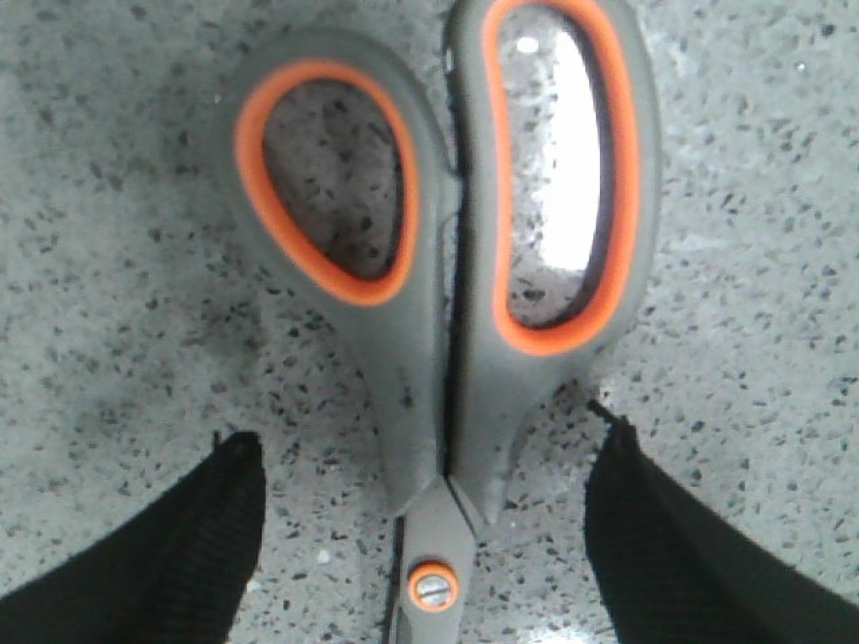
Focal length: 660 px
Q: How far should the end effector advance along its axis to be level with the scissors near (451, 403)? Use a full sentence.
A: Ignoring sideways offset, the scissors near (451, 403) is ahead of the fingertips along the gripper's axis by 0.6 in.
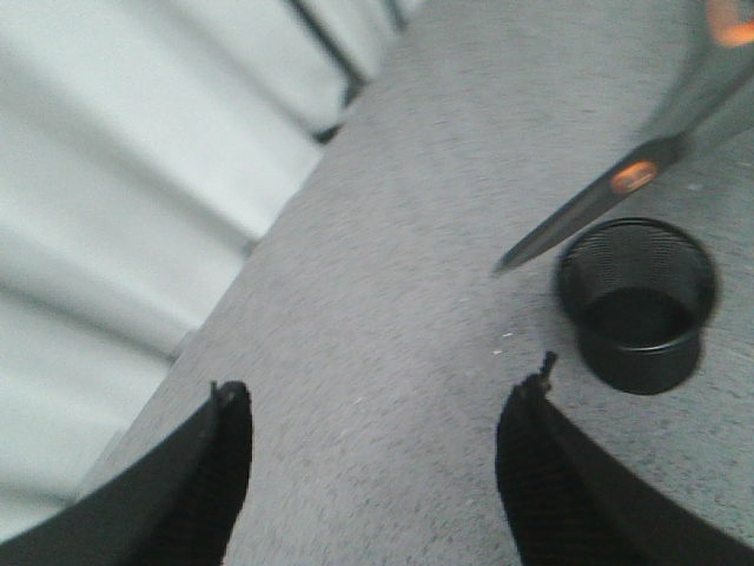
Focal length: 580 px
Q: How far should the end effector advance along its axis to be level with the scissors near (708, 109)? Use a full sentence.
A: Ignoring sideways offset, the scissors near (708, 109) is ahead of the fingertips along the gripper's axis by 4.4 in.
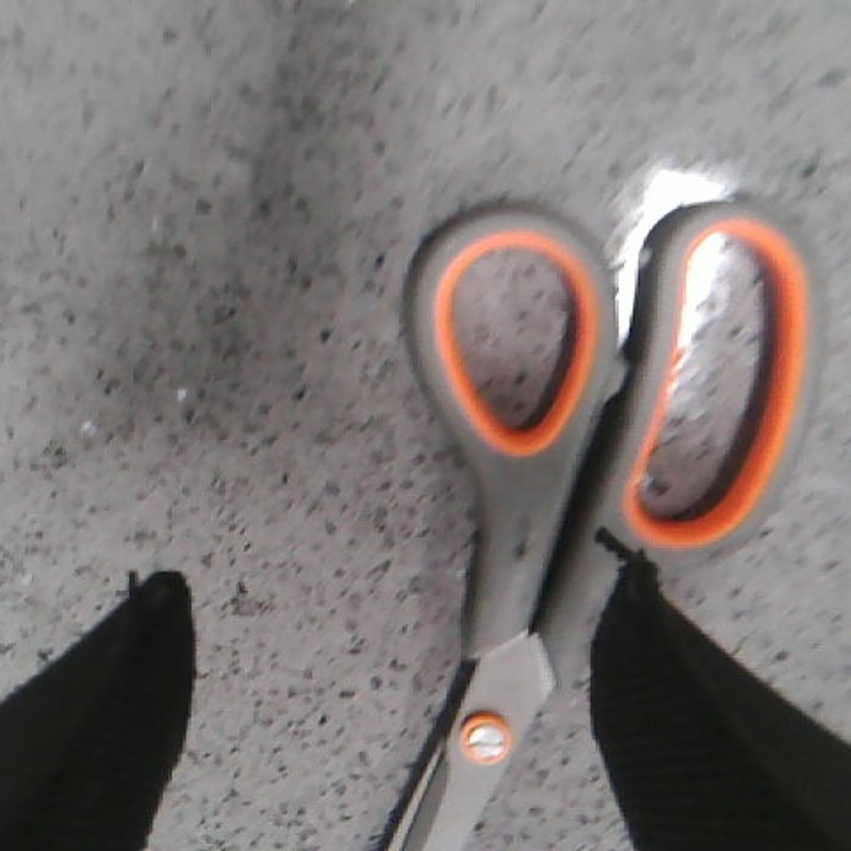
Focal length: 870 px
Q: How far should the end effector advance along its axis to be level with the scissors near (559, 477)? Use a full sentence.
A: Ignoring sideways offset, the scissors near (559, 477) is ahead of the fingertips along the gripper's axis by 2.2 in.
